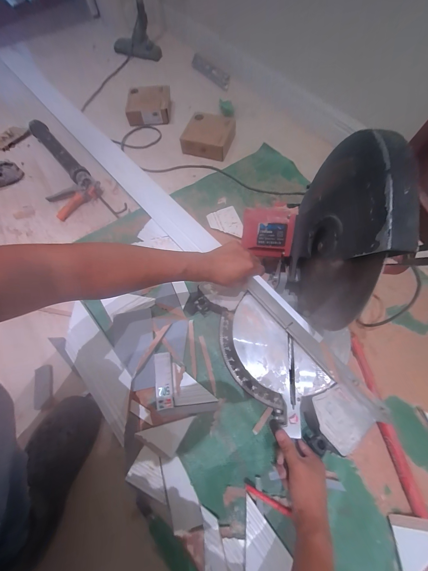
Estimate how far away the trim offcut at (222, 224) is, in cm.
69.5
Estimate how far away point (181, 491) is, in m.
0.435
